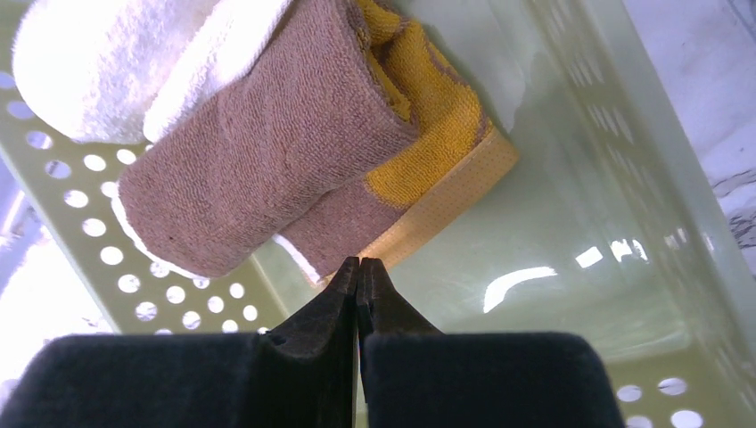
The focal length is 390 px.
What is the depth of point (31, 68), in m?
0.152
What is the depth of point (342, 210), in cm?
17.2
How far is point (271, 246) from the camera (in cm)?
22.6
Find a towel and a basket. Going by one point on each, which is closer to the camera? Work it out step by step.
Towel: pixel (308, 122), depth ≈ 12.6 cm
Basket: pixel (591, 253), depth ≈ 15.8 cm
Comparison: 12.6 < 15.8
Closer: towel
